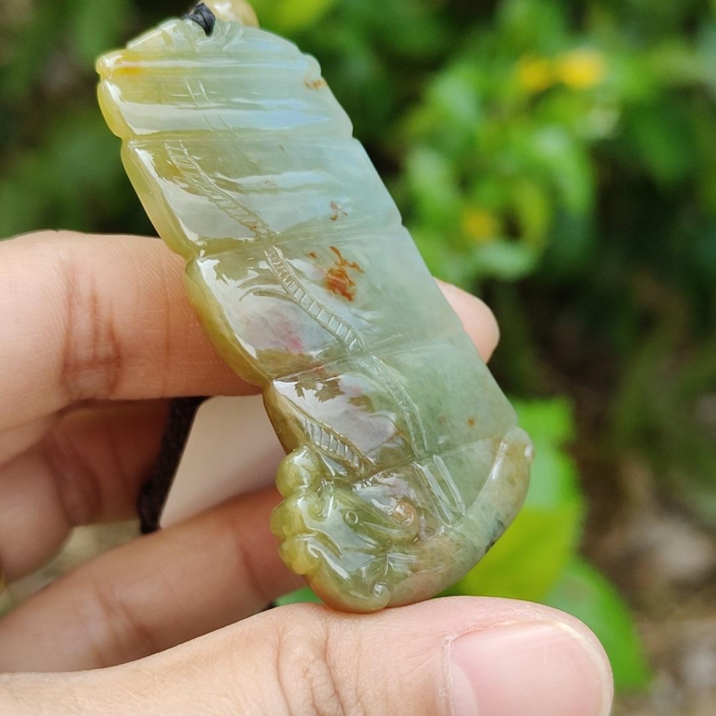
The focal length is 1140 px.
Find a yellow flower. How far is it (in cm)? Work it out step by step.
Location: (581, 68)
Opposite edges: (555, 69), (606, 67)
Size in pixels = √((606 - 555)² + (69 - 67)²) = 51 px
Real size ≈ 1.8 cm
Depth = focal length · real size / size in pixels = 1140 · 1.8 / 51 = 40.2 cm
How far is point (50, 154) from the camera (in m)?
0.459
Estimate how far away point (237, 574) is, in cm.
32.9
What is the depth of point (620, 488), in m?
0.531
